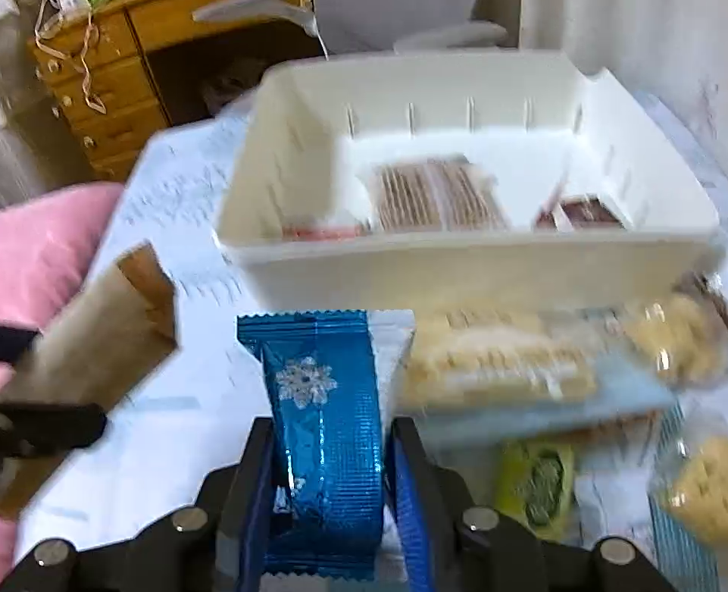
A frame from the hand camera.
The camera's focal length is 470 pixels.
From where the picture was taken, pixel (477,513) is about 7.6cm away.
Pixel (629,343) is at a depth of 25.5cm.
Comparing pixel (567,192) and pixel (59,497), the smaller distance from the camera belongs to pixel (59,497).
